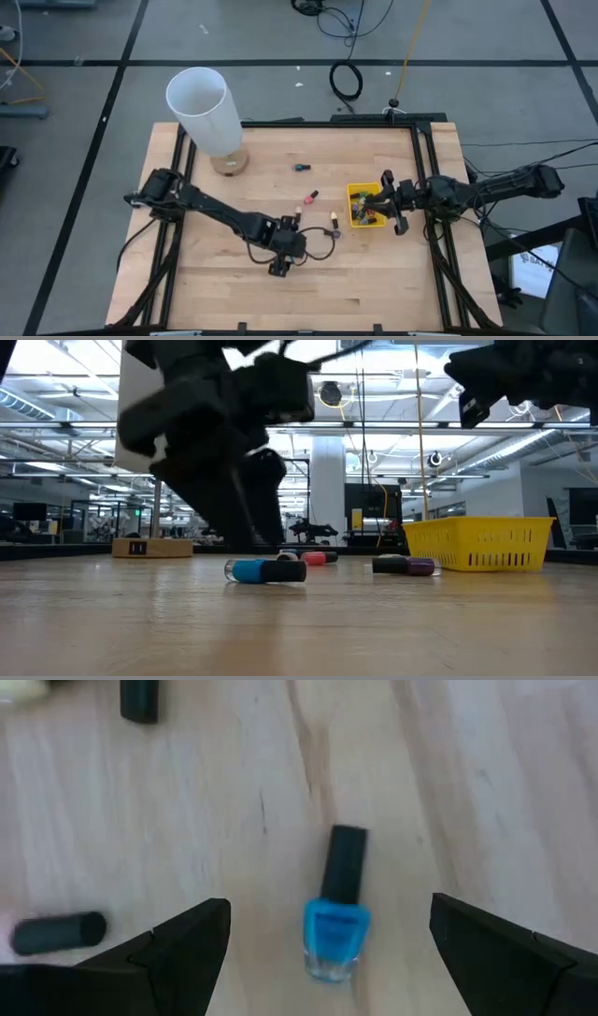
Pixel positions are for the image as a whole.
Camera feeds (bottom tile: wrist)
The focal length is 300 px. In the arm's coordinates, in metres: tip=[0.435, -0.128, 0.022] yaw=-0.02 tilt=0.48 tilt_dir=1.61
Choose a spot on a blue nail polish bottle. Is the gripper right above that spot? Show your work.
Blue nail polish bottle: pixel (337, 916)
Spot straight below the gripper: (327, 902)
Offset right in the image ≈ 0.004 m
Offset up in the image ≈ -0.006 m
Image right, in the arm's axes = (cos(yaw), sin(yaw)) = (cos(-0.02), sin(-0.02)) = (1.000, -0.020)
Image up, in the arm's axes = (-sin(yaw), cos(yaw)) = (0.020, 1.000)
Move = offset right · image right + offset up · image up = 0.004 · (1.000, -0.020) + (-0.006) · (0.020, 1.000) = (0.004, -0.006) m
Goal = tip + move = (0.435, -0.128) + (0.004, -0.006) = (0.439, -0.134) m
Length of the move = √(0.004² + (-0.006)²) = 0.007 m
Lined up (within 0.02 m)? 0.007 < 0.02, so yes
